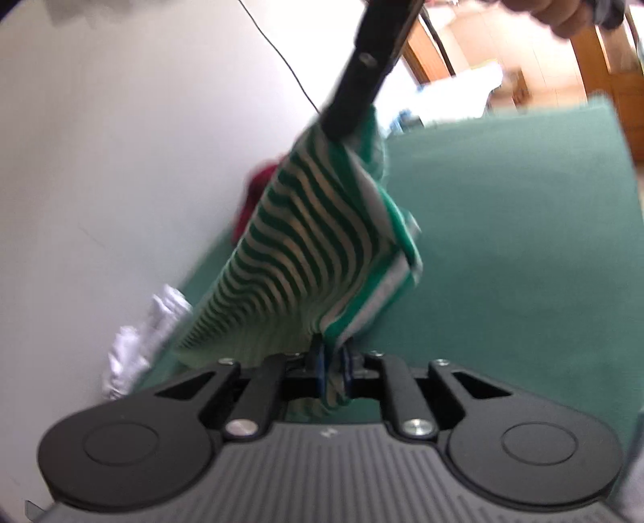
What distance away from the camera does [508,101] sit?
5.476ft

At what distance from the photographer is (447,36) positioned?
1804mm

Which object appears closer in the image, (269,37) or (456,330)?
(456,330)

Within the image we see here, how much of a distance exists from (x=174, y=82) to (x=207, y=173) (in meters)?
0.285

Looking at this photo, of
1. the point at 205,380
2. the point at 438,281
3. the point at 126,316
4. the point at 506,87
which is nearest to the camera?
the point at 205,380

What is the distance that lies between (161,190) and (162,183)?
1.8 cm

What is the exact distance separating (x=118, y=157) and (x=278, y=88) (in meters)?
0.522

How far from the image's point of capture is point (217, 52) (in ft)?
2.175

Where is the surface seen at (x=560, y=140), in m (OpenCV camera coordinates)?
(0.248, -0.140, 0.234)

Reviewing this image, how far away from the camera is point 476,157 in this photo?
1.014ft

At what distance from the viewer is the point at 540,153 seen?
0.795 ft

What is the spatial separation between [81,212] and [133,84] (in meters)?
0.350

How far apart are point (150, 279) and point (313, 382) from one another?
2.261ft

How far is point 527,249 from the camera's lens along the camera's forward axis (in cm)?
18.8

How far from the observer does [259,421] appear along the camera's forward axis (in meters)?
0.063

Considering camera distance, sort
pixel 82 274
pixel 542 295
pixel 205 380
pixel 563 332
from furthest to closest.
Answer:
pixel 82 274 > pixel 542 295 > pixel 563 332 > pixel 205 380

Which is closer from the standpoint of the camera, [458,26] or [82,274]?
[82,274]

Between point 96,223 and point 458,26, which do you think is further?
point 458,26

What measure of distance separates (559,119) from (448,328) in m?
0.306

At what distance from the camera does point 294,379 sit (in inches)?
3.80

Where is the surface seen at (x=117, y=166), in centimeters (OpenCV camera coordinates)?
(-51.5, -24.4, 55.1)

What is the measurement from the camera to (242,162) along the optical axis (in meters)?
0.765

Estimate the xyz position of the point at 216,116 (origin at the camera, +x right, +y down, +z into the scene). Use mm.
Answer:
(-317, -414, 699)
